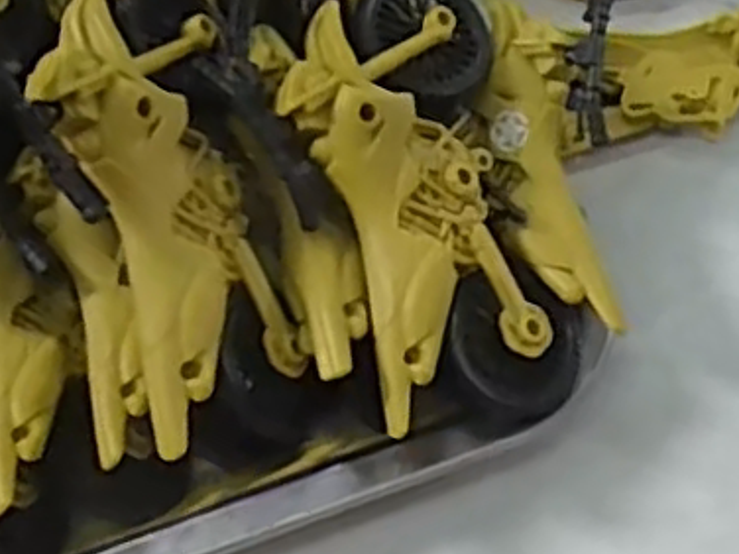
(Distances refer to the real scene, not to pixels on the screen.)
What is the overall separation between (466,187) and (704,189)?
9.5 centimetres

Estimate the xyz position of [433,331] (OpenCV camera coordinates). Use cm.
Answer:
(1.5, 1.3, 26.9)

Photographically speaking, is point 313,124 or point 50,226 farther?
point 50,226

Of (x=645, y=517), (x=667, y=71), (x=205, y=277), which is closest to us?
(x=205, y=277)

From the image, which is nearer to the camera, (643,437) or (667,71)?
(643,437)

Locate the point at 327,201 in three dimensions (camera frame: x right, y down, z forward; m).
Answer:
(-0.010, -0.019, 0.277)

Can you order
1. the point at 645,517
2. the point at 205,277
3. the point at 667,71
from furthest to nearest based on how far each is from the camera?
1. the point at 667,71
2. the point at 645,517
3. the point at 205,277

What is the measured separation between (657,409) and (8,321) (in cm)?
17.3

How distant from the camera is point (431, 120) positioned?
0.280 metres

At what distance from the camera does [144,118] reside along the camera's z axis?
0.255 meters

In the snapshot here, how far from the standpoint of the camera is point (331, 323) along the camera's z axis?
26.6 cm

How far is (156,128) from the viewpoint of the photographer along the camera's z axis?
258mm

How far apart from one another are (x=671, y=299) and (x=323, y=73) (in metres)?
0.123

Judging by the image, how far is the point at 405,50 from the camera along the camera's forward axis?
28.6 cm

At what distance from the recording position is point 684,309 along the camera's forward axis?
32.1 cm

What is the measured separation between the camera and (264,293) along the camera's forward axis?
0.275m

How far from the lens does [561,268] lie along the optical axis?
285mm

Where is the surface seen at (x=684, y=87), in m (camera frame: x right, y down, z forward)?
(0.099, -0.059, 0.346)

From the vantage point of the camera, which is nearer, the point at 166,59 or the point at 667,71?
the point at 166,59

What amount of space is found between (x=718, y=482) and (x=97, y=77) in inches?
7.44

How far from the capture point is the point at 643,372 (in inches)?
12.28

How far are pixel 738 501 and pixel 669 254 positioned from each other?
74 millimetres
